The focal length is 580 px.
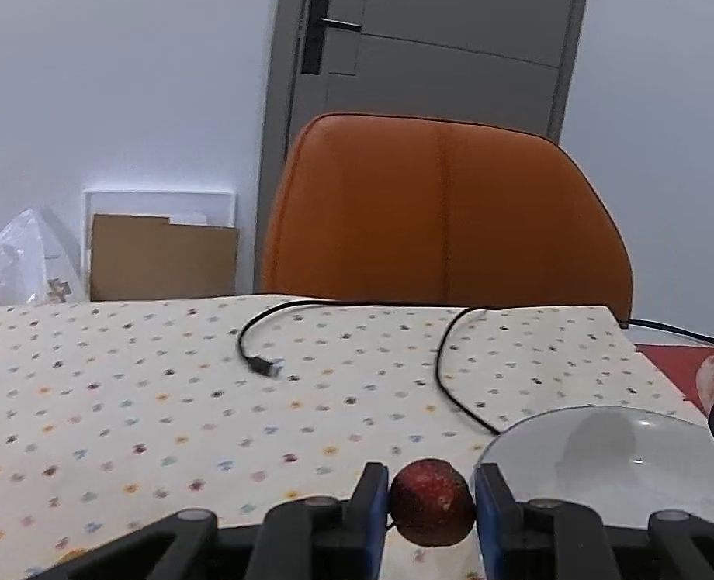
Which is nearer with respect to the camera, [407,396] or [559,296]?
[407,396]

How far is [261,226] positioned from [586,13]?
46.22 inches

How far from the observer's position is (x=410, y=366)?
427 mm

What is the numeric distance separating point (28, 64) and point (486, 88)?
4.474ft

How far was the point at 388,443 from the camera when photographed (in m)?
0.339

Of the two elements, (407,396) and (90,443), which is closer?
(90,443)

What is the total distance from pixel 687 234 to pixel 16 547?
4.173 feet

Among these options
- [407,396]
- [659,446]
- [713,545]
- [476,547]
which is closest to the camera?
[713,545]

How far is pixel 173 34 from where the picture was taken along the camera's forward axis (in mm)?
1453

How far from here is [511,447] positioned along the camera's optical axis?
28.8cm

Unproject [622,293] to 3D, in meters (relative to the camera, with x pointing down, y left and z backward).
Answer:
(0.000, -0.335, -0.681)

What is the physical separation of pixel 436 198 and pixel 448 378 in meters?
0.305

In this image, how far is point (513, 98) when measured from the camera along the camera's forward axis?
5.362 feet

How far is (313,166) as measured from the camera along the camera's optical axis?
57.0 cm

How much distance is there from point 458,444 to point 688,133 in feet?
3.613

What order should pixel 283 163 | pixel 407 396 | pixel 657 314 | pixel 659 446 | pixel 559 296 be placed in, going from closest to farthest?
1. pixel 659 446
2. pixel 407 396
3. pixel 559 296
4. pixel 657 314
5. pixel 283 163

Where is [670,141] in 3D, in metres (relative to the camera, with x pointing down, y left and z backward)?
(-0.360, -0.710, -1.163)

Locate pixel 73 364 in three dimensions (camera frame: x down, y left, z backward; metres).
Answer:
(0.049, 0.210, -0.386)

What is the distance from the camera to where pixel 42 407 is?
0.336 meters

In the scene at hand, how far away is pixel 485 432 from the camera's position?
35.4 centimetres

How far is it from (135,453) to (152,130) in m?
1.432

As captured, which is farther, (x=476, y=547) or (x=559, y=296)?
(x=559, y=296)

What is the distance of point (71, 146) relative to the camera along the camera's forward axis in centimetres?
152.0
